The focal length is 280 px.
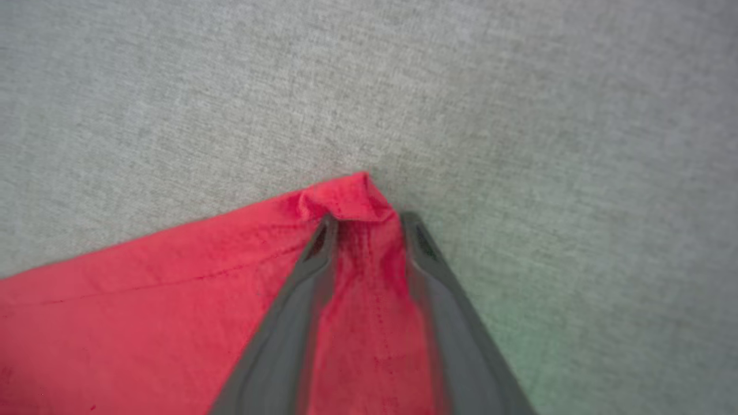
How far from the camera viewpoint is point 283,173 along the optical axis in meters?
0.096

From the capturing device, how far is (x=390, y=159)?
92 millimetres

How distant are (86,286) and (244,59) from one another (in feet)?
0.379

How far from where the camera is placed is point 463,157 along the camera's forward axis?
89 mm

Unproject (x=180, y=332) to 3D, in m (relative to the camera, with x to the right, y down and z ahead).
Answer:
(-0.074, 0.052, 0.109)

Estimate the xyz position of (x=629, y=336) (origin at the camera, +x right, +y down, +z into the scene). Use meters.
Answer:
(0.090, 0.046, 0.092)

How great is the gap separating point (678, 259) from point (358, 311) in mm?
109

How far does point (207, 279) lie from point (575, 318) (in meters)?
0.133

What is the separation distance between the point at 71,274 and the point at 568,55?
0.204 meters

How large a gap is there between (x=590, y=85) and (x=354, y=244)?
0.090 metres

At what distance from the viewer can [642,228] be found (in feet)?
0.285

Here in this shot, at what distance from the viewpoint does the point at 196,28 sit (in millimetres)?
93

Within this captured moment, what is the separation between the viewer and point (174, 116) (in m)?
0.097

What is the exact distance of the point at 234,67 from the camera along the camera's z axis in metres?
0.093

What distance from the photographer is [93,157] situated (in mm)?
102

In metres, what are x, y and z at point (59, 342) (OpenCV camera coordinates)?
(-0.139, 0.063, 0.118)

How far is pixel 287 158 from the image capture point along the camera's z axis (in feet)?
0.311

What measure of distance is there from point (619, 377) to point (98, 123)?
21.1cm
